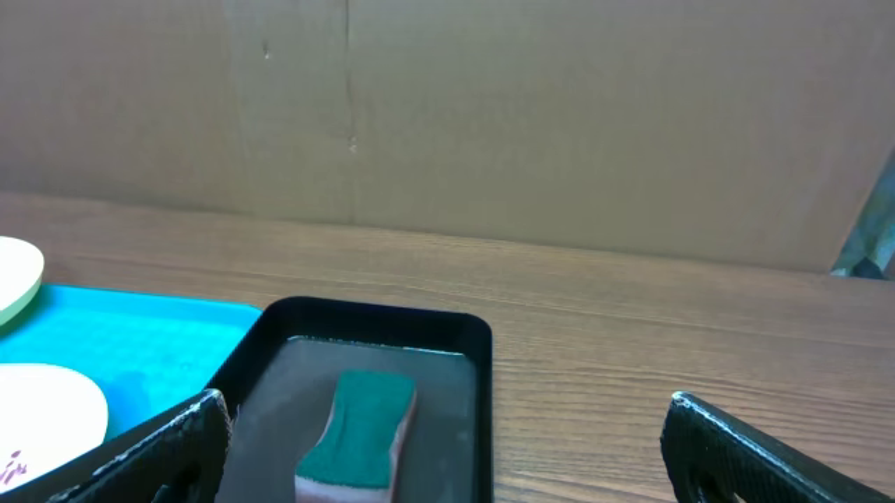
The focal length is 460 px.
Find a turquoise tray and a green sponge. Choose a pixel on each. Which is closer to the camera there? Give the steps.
Turquoise tray: pixel (147, 343), depth ≈ 38.0 cm
Green sponge: pixel (350, 461), depth ≈ 25.8 cm
Compare the depths: 25.8 < 38.0
Closer to the camera: green sponge
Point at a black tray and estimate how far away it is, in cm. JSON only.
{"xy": [305, 326], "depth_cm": 39.5}
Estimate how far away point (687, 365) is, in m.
0.407
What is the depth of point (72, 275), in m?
0.471
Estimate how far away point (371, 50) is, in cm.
53.0
